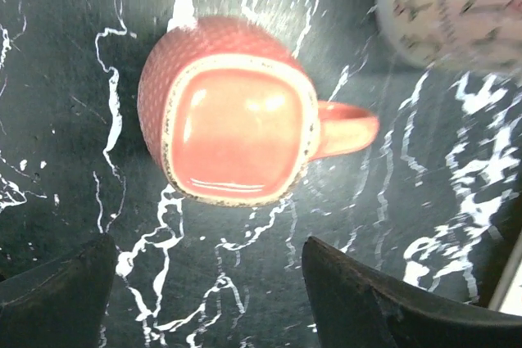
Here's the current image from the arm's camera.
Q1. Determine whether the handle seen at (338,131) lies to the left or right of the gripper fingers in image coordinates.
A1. right

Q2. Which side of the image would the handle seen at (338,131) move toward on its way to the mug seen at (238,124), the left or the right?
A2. left

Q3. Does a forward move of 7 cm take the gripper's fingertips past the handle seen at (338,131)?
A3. yes

